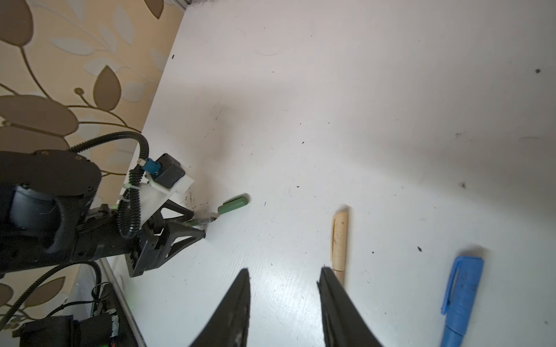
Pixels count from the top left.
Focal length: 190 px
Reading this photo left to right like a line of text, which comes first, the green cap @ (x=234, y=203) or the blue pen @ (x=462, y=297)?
The green cap.

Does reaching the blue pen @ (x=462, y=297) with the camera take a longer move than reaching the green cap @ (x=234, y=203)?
No.

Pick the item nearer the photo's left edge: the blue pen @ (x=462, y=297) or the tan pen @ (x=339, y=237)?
The tan pen.

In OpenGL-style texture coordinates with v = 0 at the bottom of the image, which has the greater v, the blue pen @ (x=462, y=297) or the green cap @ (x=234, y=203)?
The green cap.

